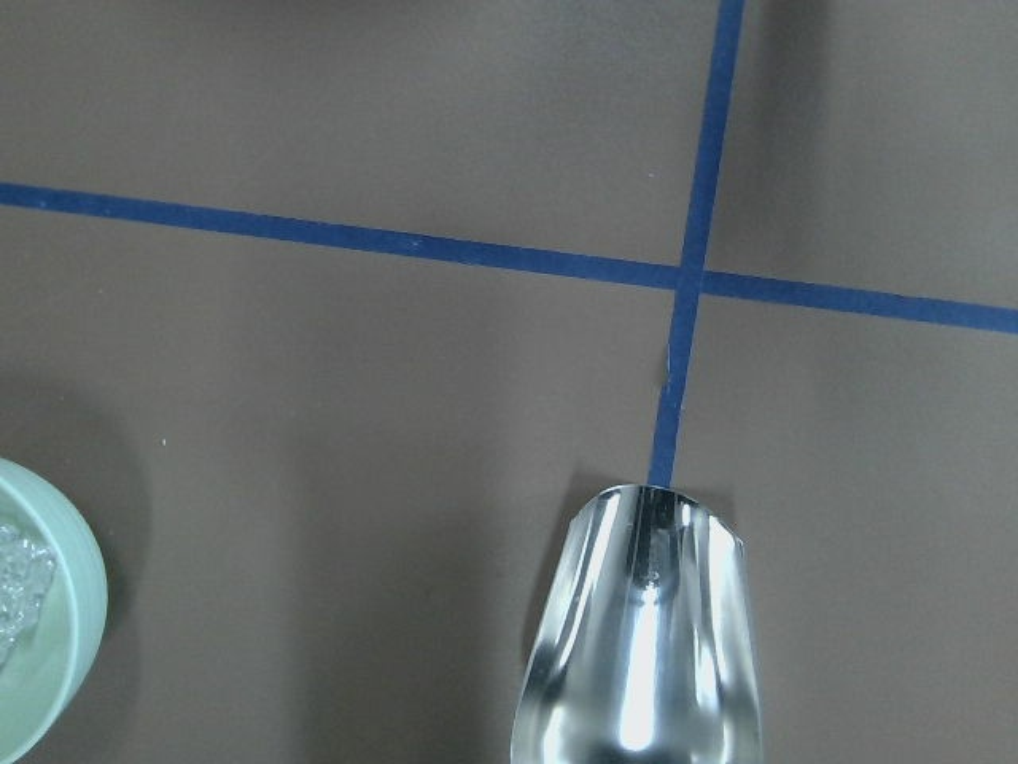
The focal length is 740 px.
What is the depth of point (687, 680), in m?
0.294
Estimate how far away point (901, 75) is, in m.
0.305
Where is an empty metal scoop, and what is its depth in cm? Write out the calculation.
Location: (644, 637)
Endpoints: (540, 623), (751, 623)
Size in pixels = 751 - 540 = 211 px
Physical size ~ 8.7 cm
Distance from the camera = focal length * physical size / size in pixels = 740 * 8.7 / 211 = 30.5 cm
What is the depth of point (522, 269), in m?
0.319
